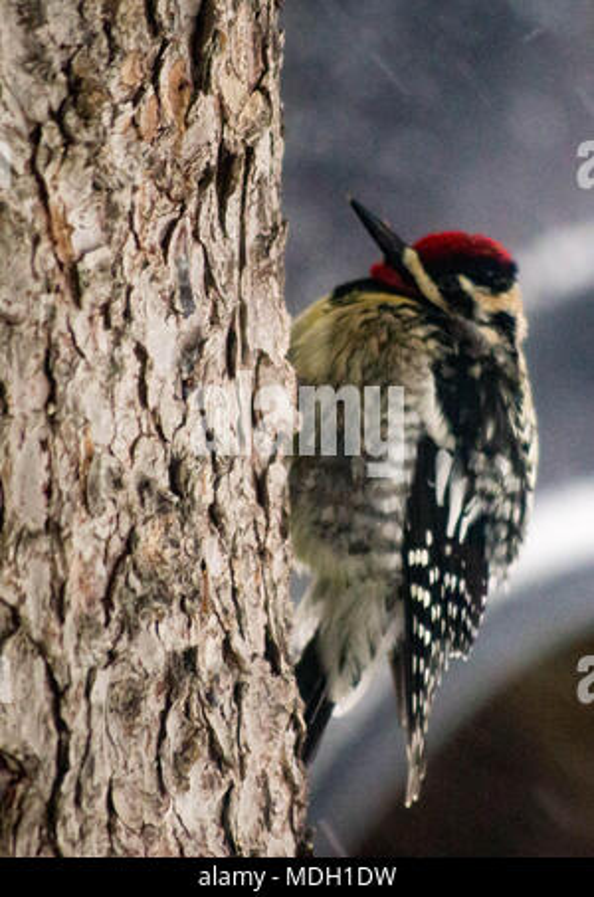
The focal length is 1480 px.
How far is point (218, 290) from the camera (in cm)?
29.1
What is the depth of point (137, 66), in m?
0.279
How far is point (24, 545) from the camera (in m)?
0.270
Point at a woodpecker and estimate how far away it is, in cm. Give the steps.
Pixel: (438, 492)
Opposite edges: (408, 800), (444, 236)
Span in the image = sqrt((444 - 408)**2 + (800 - 236)**2) = 565 px
True span ~ 14.0 cm
Depth = focal length * true span / span in the image = 1480 * 14.0 / 565 = 36.7 cm
